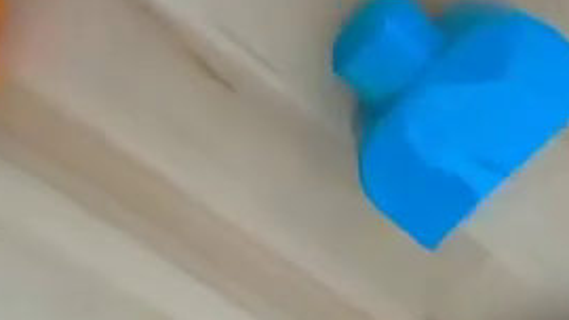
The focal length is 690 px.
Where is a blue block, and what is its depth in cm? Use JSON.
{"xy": [473, 83], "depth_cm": 17.2}
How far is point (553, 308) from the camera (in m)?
0.238
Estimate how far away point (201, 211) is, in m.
0.225
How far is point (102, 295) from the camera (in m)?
0.242
